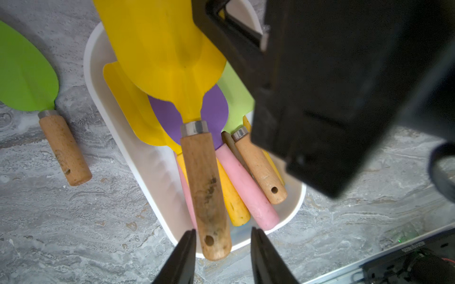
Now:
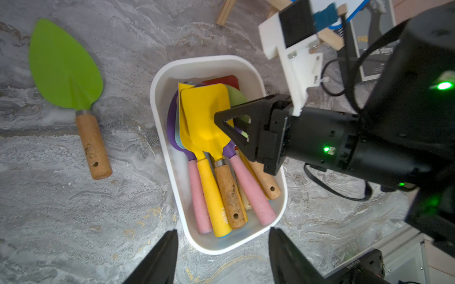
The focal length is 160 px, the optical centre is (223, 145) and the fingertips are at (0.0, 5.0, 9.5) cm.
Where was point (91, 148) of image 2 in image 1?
[60, 154]
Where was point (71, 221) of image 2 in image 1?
[78, 219]
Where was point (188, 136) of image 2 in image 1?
[149, 129]
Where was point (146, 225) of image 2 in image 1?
[146, 218]
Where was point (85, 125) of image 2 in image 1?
[49, 129]
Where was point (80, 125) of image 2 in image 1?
[44, 130]
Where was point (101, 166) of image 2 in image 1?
[74, 173]
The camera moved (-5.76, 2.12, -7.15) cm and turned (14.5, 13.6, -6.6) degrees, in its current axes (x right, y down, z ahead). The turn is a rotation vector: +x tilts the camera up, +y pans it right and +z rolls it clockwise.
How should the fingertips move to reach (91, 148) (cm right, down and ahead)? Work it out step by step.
Same point in image 1: (60, 154)
Lens distortion: small
Without the rotation = (60, 154) rotated by (-14.5, -13.6, 6.6) degrees = (-58, 178)
Parallax in x = -58 - 91 = -149 px
Pixels from centre = -58 - 223 = -281 px
Depth = (focal length * move right - pixels from centre * move ahead) / parallax = (160 * (-5.76) - (-281) * (-7.15)) / (-149) = (-921.6 - 2009.15) / (-149) = -2930.75 / (-149) = 19.7 cm
Right of the camera = (x - centre x) * depth / focal length = (91 - 223) * 19.7 / 160 = -16.3 cm
Down from the camera = (y - centre y) * depth / focal length = (148 - 145) * 19.7 / 160 = 0.4 cm
From the fingertips = (right, down, depth) - fingertips = (-16.3, 0.4, 19.7) - (0.0, 5.0, 9.5) = (-16.3, -4.6, 10.2) cm
Would closing now pinch that exact spot? no
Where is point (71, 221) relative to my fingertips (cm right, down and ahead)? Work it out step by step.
Same point in image 1: (78, 219)
Lens distortion: small
Without the rotation = (78, 219) rotated by (-14.5, -13.6, 6.6) degrees = (-75, 286)
Parallax in x = -75 - 71 = -146 px
Pixels from centre = -75 - 223 = -298 px
Depth = (focal length * move right - pixels from centre * move ahead) / parallax = (160 * (-5.76) - (-298) * (-7.15)) / (-146) = (-921.6 - 2130.7) / (-146) = -3052.3 / (-146) = 20.9 cm
Right of the camera ≈ -19.9 cm
Down from the camera ≈ 9.4 cm
From the fingertips = (right, down, depth) - fingertips = (-19.9, 9.4, 20.9) - (0.0, 5.0, 9.5) = (-19.9, 4.4, 11.4) cm
Would closing now pinch that exact spot? no
